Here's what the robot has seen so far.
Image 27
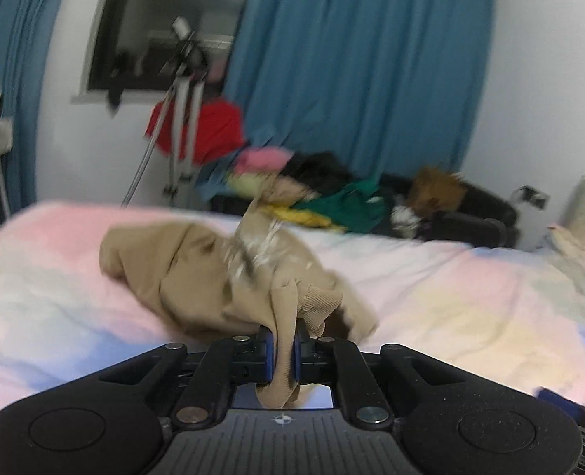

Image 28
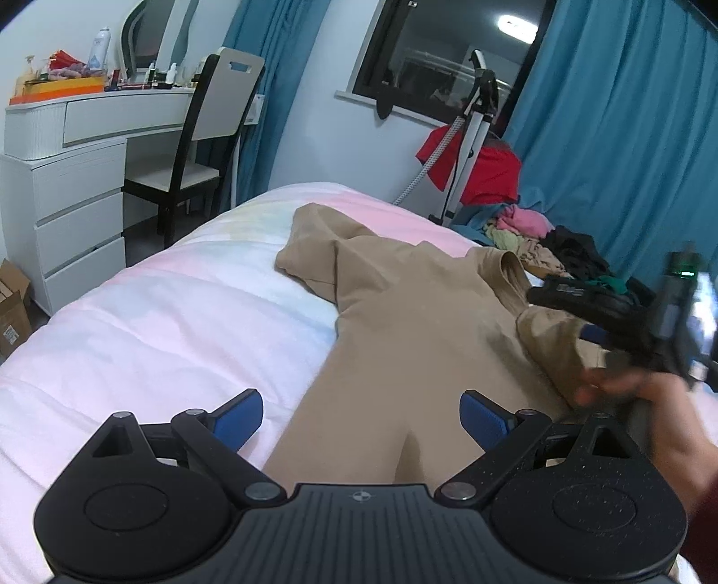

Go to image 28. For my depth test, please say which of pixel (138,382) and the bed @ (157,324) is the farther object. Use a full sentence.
Of pixel (138,382) and the bed @ (157,324), the camera is farther from the bed @ (157,324).
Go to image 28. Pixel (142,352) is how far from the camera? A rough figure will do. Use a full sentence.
The distance from the camera to pixel (142,352) is 20cm.
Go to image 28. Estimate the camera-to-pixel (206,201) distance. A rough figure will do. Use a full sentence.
The estimated depth of pixel (206,201) from the camera is 157cm.
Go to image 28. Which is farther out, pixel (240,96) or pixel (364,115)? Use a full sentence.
For pixel (240,96) versus pixel (364,115), the deeper object is pixel (364,115).
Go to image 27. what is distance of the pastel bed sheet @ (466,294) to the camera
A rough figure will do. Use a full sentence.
Measured from the camera, the pastel bed sheet @ (466,294) is 53cm away.
